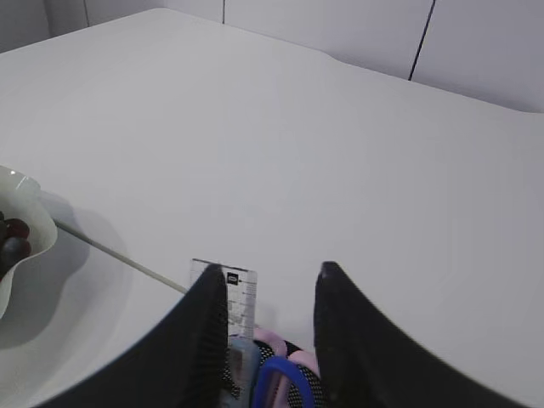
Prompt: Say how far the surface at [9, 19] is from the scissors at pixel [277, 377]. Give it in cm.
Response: Roughly 123.5 cm

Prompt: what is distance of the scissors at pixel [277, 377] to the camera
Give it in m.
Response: Roughly 0.179 m

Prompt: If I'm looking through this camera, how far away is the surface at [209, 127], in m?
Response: Roughly 0.545 m

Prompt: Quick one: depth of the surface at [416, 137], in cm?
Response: Roughly 56.8 cm

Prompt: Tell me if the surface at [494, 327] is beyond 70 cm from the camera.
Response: No

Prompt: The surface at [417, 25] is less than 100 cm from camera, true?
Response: Yes

